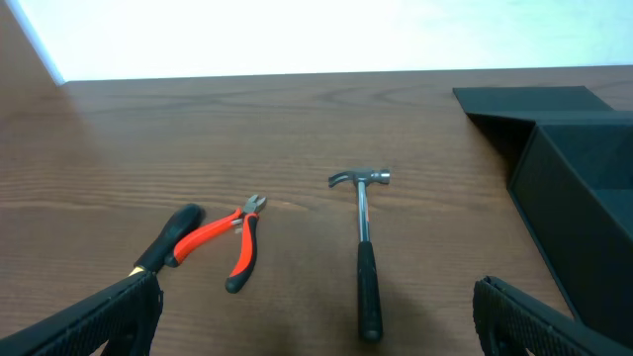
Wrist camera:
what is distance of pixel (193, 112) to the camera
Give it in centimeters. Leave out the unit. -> 50.4
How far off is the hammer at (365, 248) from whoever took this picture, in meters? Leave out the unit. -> 0.276
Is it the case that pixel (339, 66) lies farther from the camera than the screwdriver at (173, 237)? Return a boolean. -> true
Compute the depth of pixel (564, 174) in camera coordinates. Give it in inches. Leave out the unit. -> 9.5
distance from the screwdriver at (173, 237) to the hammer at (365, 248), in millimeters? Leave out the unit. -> 172
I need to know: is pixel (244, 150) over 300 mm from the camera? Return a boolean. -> true
